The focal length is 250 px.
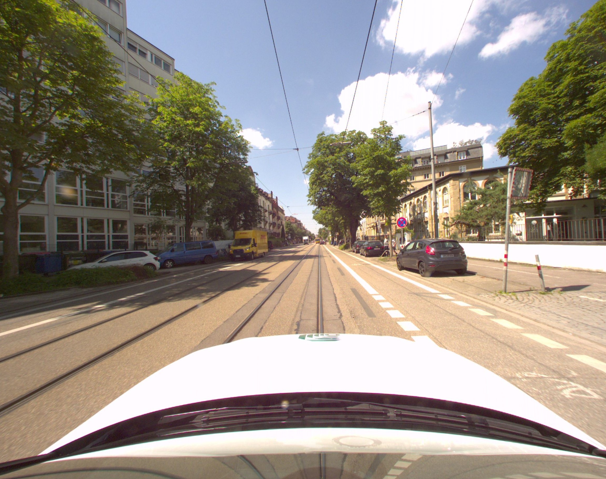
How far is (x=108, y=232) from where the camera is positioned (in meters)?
23.6

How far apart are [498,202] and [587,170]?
663 centimetres

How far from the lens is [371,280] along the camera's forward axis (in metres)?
9.15

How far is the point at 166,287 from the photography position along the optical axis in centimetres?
997

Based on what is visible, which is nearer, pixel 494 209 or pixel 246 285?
pixel 246 285

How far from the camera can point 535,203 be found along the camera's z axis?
1777 centimetres

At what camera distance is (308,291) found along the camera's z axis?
7587mm

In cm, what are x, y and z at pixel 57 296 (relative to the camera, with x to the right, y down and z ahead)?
(-834, 192, 912)

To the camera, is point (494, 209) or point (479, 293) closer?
point (479, 293)

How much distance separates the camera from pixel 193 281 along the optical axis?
441 inches

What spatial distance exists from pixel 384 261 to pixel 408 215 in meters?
28.2

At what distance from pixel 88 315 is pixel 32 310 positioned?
244 cm

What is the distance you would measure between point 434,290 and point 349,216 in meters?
28.8

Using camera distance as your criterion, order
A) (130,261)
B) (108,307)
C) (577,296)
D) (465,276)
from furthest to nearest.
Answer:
(130,261)
(465,276)
(108,307)
(577,296)

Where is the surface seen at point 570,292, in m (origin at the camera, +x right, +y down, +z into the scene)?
(6.52, 1.26, 5.83)

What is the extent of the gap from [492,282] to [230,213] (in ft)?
96.7

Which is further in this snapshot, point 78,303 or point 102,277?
point 102,277

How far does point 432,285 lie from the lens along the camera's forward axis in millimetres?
7919

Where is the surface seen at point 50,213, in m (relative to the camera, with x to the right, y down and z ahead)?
(-19.13, -1.99, 20.37)

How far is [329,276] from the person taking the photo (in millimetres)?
10391

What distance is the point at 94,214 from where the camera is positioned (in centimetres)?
2269

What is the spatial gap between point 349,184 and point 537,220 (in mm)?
18090

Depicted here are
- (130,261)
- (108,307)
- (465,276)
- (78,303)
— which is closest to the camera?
(108,307)
